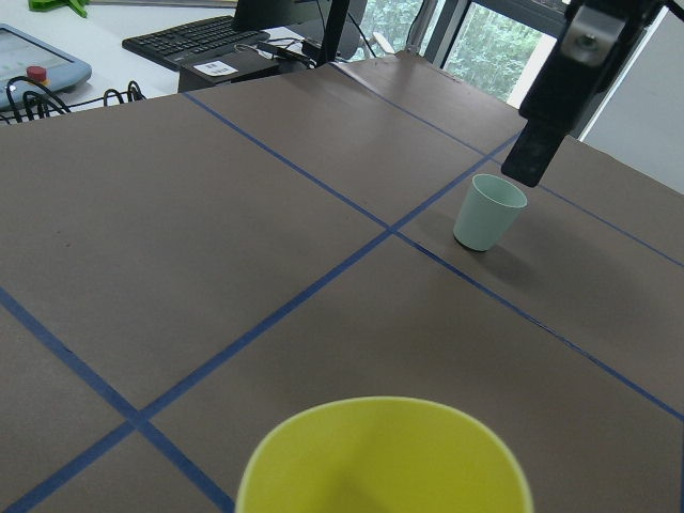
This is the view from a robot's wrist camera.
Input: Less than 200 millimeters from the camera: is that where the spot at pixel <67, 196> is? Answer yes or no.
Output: No.
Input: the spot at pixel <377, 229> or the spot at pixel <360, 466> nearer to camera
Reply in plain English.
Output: Measured from the camera, the closer of the spot at pixel <377, 229> and the spot at pixel <360, 466> is the spot at pixel <360, 466>.
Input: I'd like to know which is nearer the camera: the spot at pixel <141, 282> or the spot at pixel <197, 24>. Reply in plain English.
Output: In this photo, of the spot at pixel <141, 282> and the spot at pixel <197, 24>, the one closer to the camera is the spot at pixel <141, 282>.
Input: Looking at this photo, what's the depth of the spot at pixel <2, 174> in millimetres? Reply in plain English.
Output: The distance between the camera and the spot at pixel <2, 174> comes out to 508 millimeters.
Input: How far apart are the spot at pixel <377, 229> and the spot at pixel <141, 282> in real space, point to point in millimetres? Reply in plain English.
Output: The spot at pixel <141, 282> lies at a distance from the spot at pixel <377, 229> of about 305 millimeters.
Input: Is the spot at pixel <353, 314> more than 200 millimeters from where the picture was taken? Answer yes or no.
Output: Yes.
